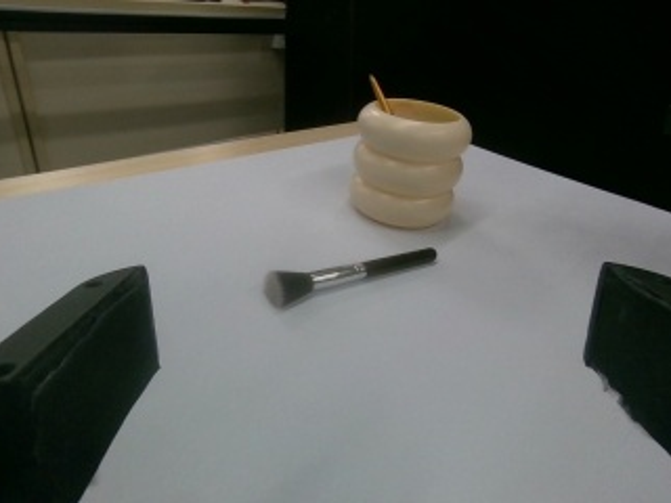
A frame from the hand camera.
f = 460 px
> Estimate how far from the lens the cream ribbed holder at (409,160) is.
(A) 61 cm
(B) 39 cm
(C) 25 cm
B
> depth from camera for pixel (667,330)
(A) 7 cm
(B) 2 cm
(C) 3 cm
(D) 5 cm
A
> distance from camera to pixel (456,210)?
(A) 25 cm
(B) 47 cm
B
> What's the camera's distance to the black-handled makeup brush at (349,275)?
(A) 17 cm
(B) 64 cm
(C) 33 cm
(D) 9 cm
C
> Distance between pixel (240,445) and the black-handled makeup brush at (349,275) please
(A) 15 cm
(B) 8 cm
A
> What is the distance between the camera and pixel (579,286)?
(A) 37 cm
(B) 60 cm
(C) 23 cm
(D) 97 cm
A
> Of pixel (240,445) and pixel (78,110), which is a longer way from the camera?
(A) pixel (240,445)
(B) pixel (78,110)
B
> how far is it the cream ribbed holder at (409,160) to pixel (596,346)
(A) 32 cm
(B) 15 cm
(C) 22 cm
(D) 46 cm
A
